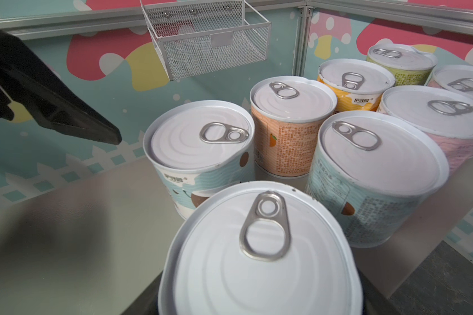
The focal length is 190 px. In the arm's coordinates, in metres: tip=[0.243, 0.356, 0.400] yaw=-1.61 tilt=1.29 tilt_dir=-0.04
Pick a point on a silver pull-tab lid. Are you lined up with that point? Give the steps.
Silver pull-tab lid: at (259, 278)
Where the gripper would land, going straight down: (258, 268)
Offset right in the picture ≈ -0.001 m
Offset up in the picture ≈ -0.011 m
Picture right, in the arm's axes = (cos(yaw), sin(yaw)) = (cos(-1.61), sin(-1.61)) = (-0.039, -0.999)
Picture up, in the arm's axes = (-sin(yaw), cos(yaw)) = (0.999, -0.039)
Move = offset right × picture right + offset up × picture up = -0.001 × (-0.039, -0.999) + (-0.011) × (0.999, -0.039) = (-0.011, 0.001) m
Target = tip + move = (0.243, 0.356) + (-0.011, 0.001) = (0.232, 0.357) m
Distance to move = √((-0.011)² + 0.001²) = 0.011 m
Lined up (within 0.02 m)? 0.011 < 0.02, so yes
